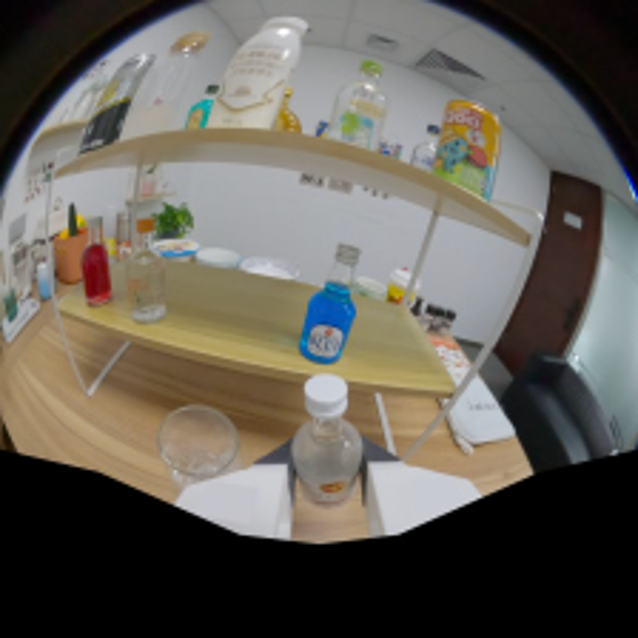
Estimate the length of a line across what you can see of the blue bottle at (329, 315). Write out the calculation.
Actual size: about 9.8 cm
Edge pixels: (319, 362), (346, 246)
Size in the image = sqrt((346 - 319)^2 + (362 - 246)^2) = 119 px
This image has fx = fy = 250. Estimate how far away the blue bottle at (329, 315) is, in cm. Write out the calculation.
Depth = focal length * actual size / size in the image = 250 * 9.8 / 119 = 20.6 cm
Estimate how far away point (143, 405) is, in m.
0.275
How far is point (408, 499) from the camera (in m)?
0.064
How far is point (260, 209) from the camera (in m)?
1.789
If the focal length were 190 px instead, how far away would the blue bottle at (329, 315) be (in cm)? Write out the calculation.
Depth = focal length * actual size / size in the image = 190 * 9.8 / 119 = 15.6 cm
